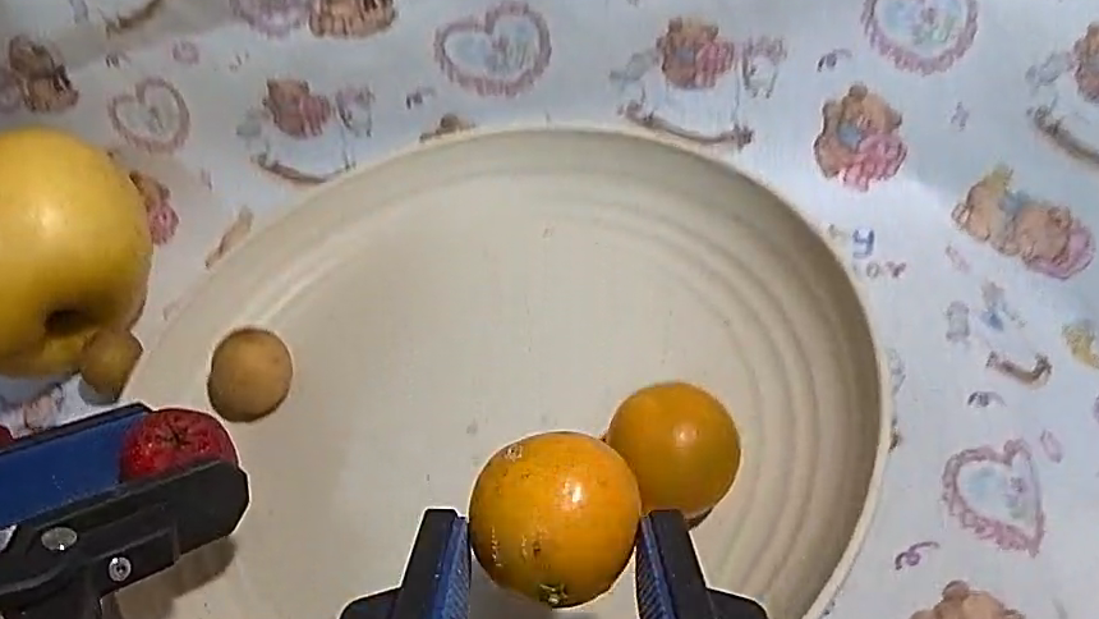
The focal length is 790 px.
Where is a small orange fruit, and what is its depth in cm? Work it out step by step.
Position in the image: (555, 514)
Endpoints: (555, 432), (555, 606)
Span in the image = 606 - 432 = 174 px
True span ~ 2.7 cm
Depth = focal length * true span / span in the image = 790 * 2.7 / 174 = 12.3 cm
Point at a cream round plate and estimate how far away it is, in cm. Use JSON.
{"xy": [470, 294], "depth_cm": 22.6}
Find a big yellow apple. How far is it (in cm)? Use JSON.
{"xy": [30, 237], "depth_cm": 19.8}
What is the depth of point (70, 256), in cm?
20.7
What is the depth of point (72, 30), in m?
0.221
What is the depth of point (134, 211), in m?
0.232
